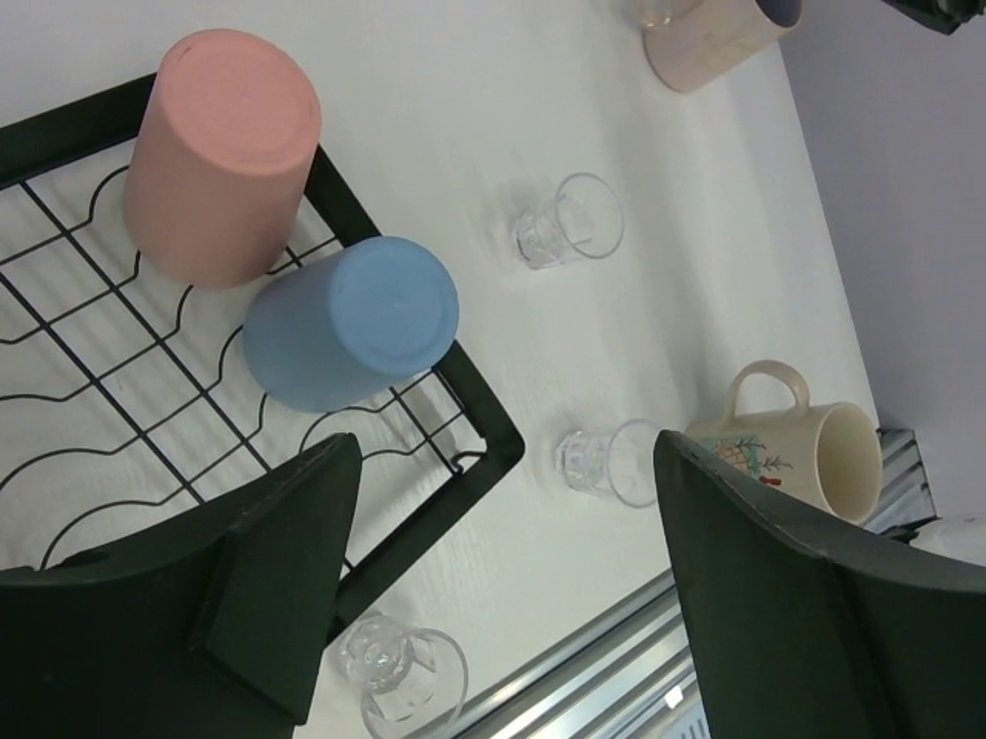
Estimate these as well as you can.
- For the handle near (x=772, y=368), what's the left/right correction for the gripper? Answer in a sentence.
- The left-right offset of the handle near (x=772, y=368) with respect to the end effector is 8.2 in to the right.
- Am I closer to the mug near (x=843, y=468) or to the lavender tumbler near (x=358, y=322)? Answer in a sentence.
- Of the mug near (x=843, y=468) and the lavender tumbler near (x=358, y=322), the manipulator's fingertips sit nearer to the lavender tumbler.
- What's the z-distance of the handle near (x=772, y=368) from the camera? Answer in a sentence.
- The handle near (x=772, y=368) appears at a camera distance of 18.4 in.
